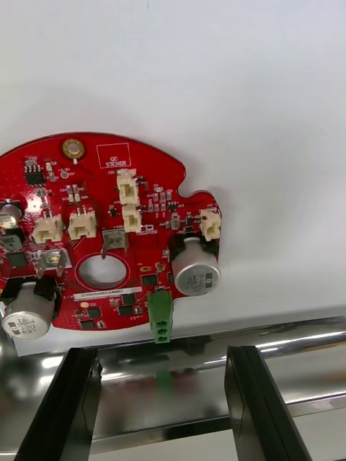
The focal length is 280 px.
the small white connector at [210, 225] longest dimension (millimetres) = 10
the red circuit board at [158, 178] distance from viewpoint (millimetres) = 90
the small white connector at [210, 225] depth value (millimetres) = 98
